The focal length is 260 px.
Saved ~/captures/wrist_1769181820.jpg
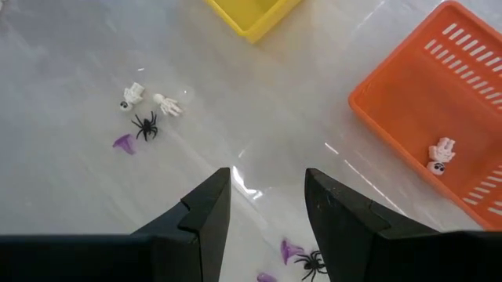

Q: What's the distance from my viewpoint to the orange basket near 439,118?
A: 24.4cm
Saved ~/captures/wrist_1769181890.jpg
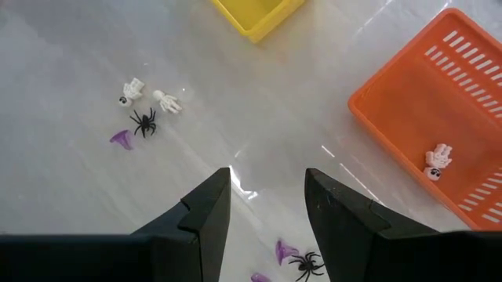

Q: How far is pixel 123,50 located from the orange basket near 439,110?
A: 34.4cm
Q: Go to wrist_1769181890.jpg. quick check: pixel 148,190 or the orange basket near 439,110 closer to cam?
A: The orange basket near 439,110
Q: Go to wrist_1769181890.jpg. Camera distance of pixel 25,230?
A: 30.5cm
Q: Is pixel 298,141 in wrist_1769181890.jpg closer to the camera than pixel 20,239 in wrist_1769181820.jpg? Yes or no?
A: No
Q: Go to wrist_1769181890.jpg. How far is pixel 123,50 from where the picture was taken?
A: 30.0cm
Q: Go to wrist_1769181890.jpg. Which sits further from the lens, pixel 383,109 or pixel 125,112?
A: Pixel 125,112
